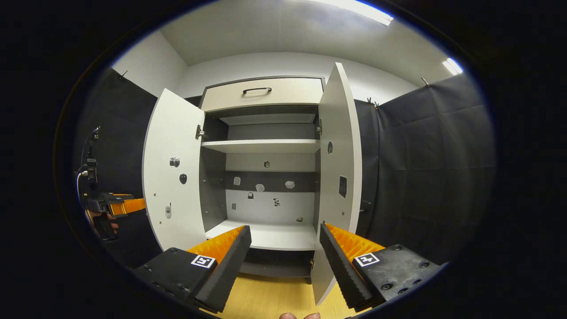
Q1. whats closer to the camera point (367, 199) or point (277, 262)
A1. Point (277, 262)

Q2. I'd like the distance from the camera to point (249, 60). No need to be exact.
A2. About 42 inches

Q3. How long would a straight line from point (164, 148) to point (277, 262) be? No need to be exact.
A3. About 26 inches

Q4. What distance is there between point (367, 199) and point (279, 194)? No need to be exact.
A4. About 26 inches

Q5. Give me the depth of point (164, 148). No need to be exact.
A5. About 11 inches

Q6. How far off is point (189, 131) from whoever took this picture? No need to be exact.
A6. About 15 inches

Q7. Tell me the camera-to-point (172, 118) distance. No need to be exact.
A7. About 11 inches

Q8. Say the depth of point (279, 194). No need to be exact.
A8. About 26 inches

